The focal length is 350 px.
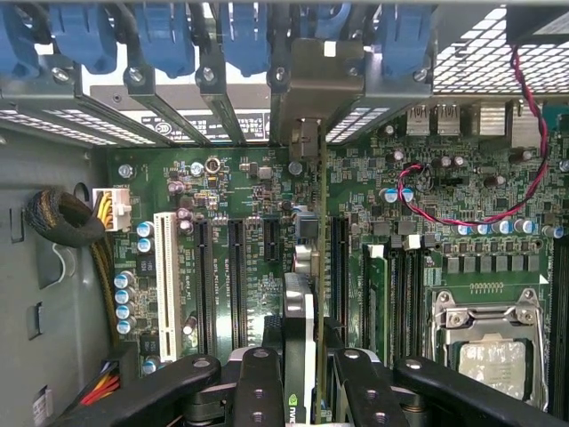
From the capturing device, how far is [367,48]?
100mm

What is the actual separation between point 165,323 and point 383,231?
139 millimetres

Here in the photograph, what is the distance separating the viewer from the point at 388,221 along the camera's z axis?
0.702 feet

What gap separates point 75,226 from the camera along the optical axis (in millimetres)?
159

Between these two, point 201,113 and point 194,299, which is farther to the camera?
point 194,299

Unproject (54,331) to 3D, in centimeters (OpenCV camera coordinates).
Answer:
(-10.8, 5.4, 16.4)

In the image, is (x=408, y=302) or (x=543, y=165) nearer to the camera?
(x=543, y=165)

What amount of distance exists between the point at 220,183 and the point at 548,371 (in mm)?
243

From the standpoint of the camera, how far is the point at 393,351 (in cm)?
22.0

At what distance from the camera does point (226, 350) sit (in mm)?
214

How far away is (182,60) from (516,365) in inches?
10.01

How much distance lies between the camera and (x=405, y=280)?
21.7 centimetres

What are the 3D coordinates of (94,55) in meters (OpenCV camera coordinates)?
(-0.048, -0.041, 0.088)

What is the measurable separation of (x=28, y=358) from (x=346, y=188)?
178mm

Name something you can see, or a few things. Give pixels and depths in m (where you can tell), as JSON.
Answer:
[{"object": "red-and-black twisted wire", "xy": [543, 145]}, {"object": "gpu", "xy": [299, 342], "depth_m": 0.127}, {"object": "motherboard", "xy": [239, 177], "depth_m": 0.210}, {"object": "latches", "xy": [168, 36], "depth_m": 0.085}]

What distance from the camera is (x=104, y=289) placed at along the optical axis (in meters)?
0.205

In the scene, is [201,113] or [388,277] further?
[388,277]

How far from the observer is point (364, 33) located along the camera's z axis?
0.323 feet
